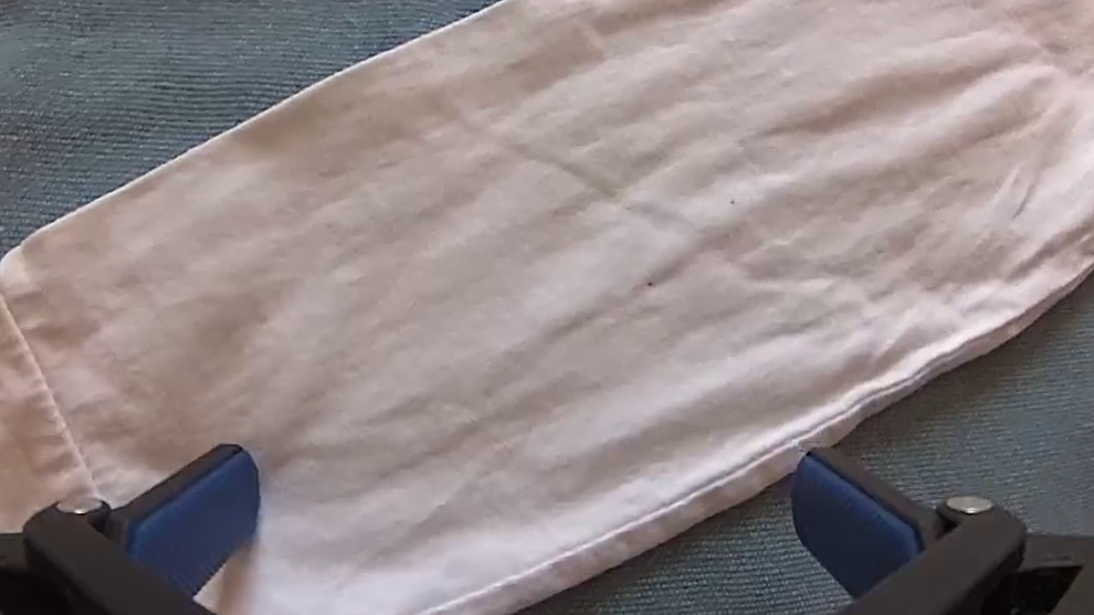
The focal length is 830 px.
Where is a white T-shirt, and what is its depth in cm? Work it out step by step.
Location: (539, 285)
Endpoints: (477, 16), (715, 510)
Apparent span = √((715 − 477)² + (510 − 16)²) = 548 px
Actual span ≈ 11.8 cm
Distance = focal length × actual span / apparent span = 830 × 11.8 / 548 = 17.9 cm
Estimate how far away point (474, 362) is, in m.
0.160
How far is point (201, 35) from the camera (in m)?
0.166
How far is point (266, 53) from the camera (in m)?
0.168
